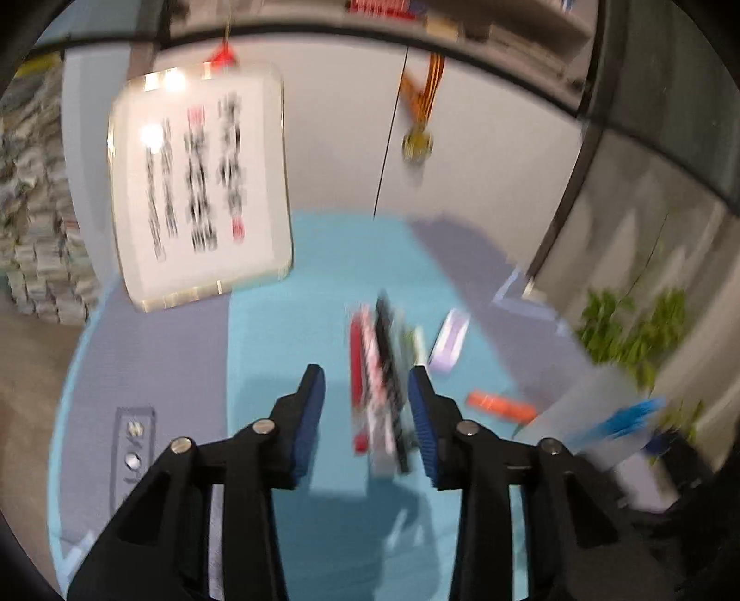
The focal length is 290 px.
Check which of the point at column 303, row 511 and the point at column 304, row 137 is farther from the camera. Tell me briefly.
The point at column 304, row 137 is the farther one.

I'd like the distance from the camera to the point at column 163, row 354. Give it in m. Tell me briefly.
I'd estimate 0.197 m.

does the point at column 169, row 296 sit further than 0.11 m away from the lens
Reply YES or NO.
YES

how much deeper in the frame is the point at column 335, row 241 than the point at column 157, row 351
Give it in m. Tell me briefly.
The point at column 335, row 241 sits 0.174 m further back.

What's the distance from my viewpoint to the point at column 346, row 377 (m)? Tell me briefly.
Around 0.223 m.

